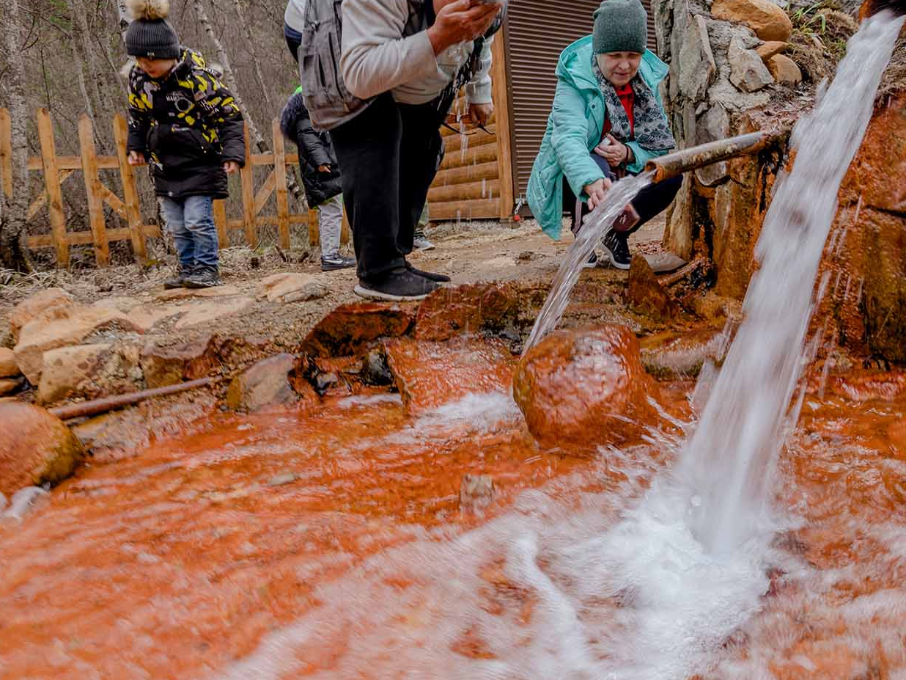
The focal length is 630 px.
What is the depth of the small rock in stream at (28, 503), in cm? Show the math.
Edge pixels: (3, 518), (41, 487)
True span ≈ 14.6 cm
Span in the image = √((41 − 3)² + (518 − 487)²) = 49 px
Distance from the camera = focal length × true span / span in the image = 630 × 14.6 / 49 = 187.7 cm
